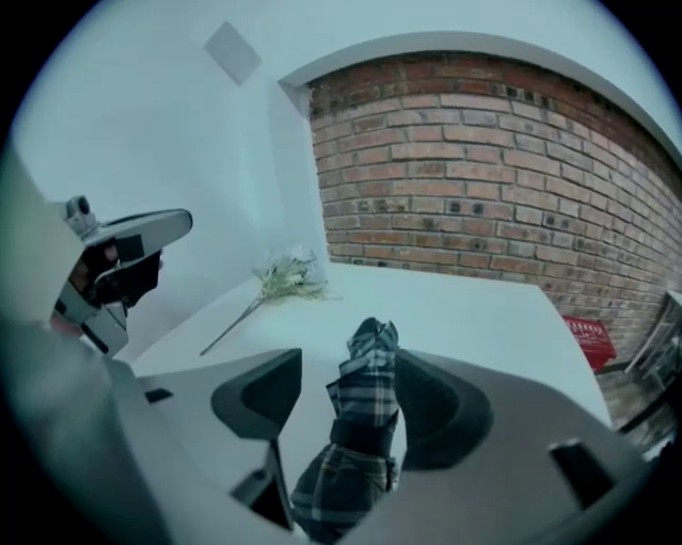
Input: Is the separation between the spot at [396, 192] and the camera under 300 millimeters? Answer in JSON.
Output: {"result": false}
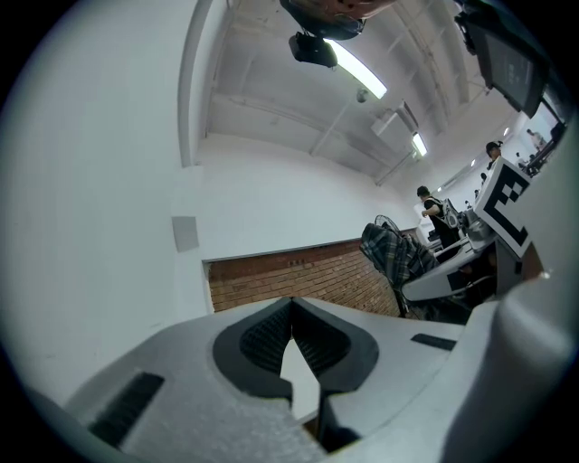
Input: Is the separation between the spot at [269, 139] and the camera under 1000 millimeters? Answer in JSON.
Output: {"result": false}
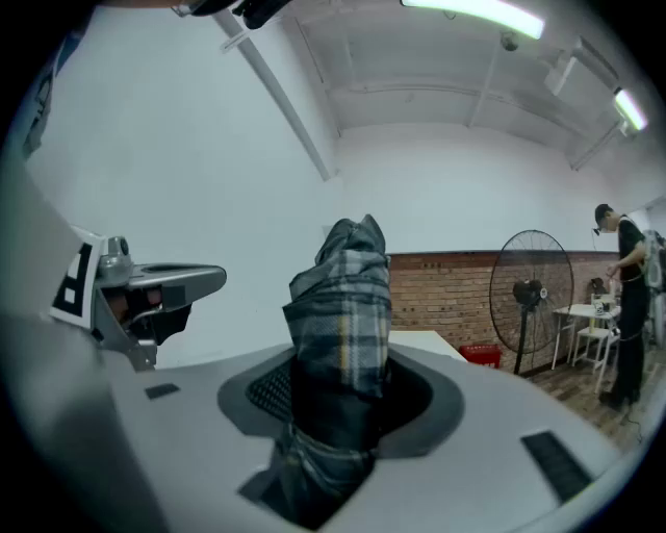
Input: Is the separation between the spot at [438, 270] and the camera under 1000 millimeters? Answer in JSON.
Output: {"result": false}
